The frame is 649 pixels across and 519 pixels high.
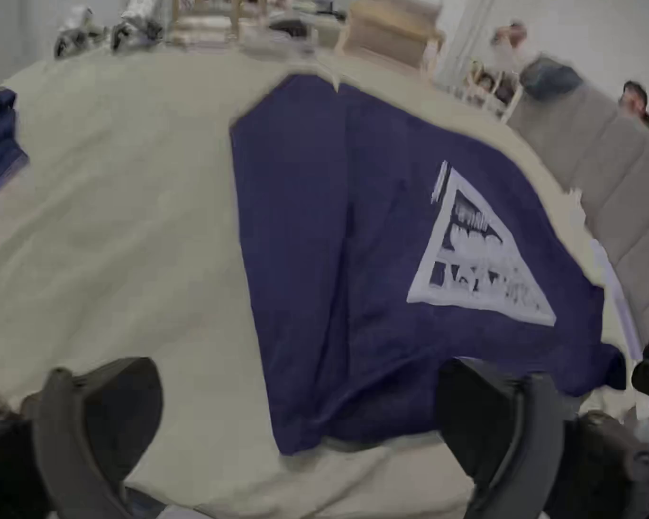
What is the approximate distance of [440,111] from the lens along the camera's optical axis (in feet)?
1.937

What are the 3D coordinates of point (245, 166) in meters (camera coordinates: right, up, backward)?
(-0.080, 0.095, -0.256)

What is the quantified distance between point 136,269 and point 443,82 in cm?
404.8

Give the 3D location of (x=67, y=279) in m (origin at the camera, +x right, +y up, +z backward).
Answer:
(-0.190, -0.020, -0.139)

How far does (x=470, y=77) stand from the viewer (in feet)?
7.422

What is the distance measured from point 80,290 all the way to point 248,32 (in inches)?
28.38

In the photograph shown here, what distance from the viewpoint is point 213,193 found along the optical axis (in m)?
0.226

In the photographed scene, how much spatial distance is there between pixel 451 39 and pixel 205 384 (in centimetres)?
411.4

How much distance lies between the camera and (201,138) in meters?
0.265

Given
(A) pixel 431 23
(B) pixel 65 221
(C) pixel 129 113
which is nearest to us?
(B) pixel 65 221

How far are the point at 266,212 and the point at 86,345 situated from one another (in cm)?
18.0

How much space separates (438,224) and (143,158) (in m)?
0.333

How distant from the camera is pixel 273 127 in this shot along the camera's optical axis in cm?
30.6

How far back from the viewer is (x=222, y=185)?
23.4 cm

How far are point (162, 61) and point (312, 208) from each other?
0.514 metres

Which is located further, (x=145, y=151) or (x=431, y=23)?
(x=431, y=23)

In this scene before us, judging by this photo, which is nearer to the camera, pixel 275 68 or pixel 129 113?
pixel 129 113

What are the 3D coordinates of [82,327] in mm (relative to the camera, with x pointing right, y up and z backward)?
(-161, -50, -129)

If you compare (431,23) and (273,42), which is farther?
(431,23)

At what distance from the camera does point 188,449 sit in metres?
0.121

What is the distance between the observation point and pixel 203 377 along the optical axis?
14.9 centimetres

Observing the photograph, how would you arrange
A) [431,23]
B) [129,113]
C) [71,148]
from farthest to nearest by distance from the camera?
[431,23]
[129,113]
[71,148]

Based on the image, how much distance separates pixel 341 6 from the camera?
3.088 metres
